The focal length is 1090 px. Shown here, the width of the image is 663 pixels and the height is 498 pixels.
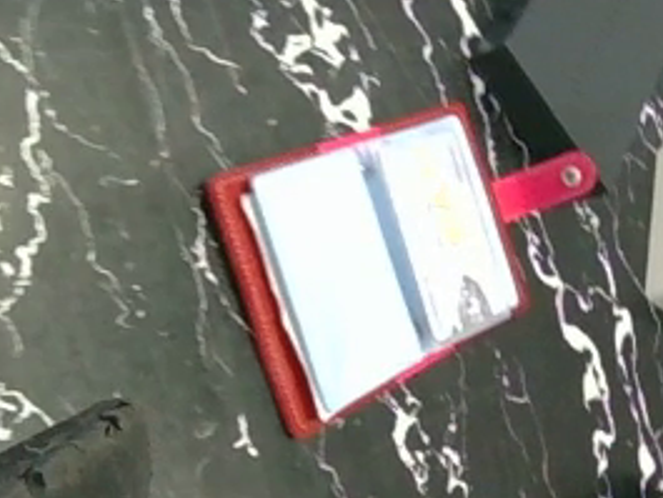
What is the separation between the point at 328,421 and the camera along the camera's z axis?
16.94 inches

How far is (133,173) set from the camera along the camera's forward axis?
1.294 ft

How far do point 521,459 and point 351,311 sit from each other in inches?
5.15

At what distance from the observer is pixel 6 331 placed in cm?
35.3

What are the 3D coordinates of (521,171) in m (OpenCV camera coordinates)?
(0.098, -0.039, 0.545)

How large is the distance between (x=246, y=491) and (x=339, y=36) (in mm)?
197

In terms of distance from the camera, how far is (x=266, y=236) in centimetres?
41.3

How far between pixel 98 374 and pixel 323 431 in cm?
9.8

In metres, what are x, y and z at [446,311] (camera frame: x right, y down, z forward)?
(0.052, 0.028, 0.473)

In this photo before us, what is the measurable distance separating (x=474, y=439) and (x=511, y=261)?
90 millimetres

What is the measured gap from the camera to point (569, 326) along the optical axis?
21.59 inches

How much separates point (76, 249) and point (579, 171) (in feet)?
0.82

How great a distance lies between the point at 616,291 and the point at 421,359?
0.17 m

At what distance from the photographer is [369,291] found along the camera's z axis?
44.5cm

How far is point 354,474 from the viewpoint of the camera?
43.5 centimetres

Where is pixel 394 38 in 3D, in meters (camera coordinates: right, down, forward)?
(0.030, -0.095, 0.497)

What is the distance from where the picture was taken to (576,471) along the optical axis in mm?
532

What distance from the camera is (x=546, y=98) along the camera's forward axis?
1.724ft
